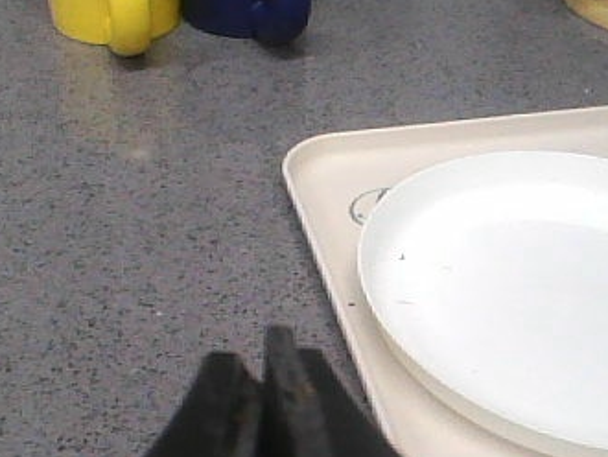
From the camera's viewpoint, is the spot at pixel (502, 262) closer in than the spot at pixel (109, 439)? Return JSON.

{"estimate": false}

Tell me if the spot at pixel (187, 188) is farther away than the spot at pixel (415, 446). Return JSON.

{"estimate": true}

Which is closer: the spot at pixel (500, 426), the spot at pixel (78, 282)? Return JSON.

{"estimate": "spot at pixel (500, 426)"}

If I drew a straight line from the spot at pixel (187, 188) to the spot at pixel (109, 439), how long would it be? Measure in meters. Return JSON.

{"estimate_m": 0.161}

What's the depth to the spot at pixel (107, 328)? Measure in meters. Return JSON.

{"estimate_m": 0.367}

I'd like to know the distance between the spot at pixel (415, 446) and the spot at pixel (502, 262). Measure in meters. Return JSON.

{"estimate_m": 0.113}

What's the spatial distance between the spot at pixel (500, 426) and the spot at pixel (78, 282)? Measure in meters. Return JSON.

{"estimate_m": 0.185}

